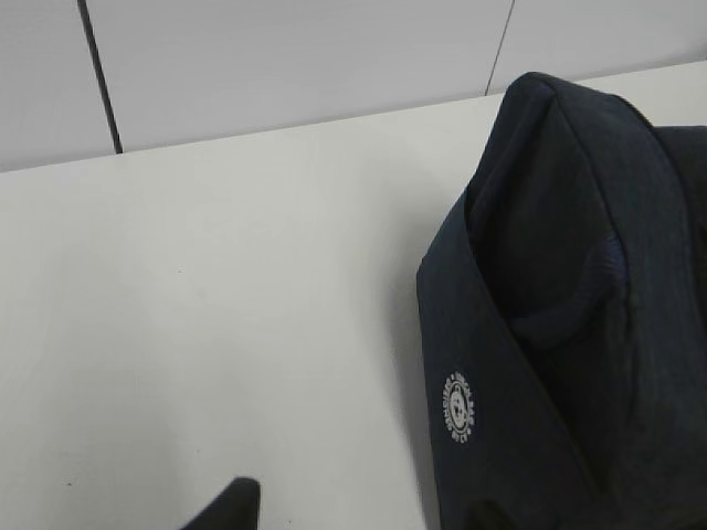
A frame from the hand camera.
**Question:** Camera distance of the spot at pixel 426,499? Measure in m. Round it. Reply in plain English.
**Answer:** Depth: 0.31 m.

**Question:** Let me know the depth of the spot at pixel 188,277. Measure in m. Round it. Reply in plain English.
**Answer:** 0.37 m, roughly.

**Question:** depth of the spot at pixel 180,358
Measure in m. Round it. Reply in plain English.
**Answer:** That's 0.34 m.

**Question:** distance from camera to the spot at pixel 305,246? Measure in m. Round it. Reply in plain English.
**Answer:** Maybe 0.39 m.

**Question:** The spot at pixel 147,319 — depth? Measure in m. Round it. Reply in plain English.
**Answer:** Around 0.35 m.

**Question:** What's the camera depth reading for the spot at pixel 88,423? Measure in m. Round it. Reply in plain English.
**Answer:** I'd say 0.31 m.

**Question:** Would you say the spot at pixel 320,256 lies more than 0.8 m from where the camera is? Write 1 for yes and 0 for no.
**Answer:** 0

